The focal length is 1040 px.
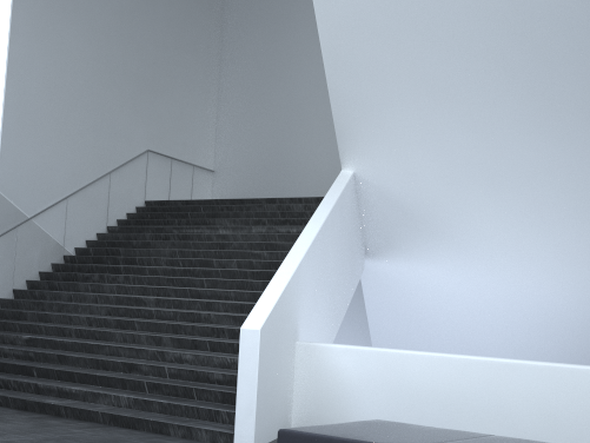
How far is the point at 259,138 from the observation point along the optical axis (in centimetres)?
2480

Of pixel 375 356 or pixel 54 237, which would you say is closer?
pixel 375 356

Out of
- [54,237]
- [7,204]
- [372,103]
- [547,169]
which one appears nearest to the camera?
[547,169]

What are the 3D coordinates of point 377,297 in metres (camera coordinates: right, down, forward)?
(1.52, 1.40, 19.45)

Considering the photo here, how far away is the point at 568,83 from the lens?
12.6m

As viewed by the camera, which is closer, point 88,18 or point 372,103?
point 372,103

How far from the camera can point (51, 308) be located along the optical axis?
16.8 metres

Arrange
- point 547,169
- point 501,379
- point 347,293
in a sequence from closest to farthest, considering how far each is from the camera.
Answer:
point 501,379, point 547,169, point 347,293

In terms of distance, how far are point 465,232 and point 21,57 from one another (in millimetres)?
8213

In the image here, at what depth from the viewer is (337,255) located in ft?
51.1

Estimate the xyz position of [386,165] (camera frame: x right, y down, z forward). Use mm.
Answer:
(1407, -863, 16119)

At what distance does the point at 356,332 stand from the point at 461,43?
1061 cm

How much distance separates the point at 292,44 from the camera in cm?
2448

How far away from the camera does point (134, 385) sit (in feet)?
42.8

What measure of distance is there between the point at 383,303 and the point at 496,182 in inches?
206

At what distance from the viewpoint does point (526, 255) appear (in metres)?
15.7

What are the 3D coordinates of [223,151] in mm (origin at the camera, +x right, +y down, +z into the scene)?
(-1760, -1715, 25444)

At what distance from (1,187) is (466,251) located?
7.84m

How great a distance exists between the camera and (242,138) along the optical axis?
25.1 meters

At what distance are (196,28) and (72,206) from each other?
6.69 meters

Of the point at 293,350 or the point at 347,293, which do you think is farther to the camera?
the point at 347,293

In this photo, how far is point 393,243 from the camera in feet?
58.0

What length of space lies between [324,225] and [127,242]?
20.1ft
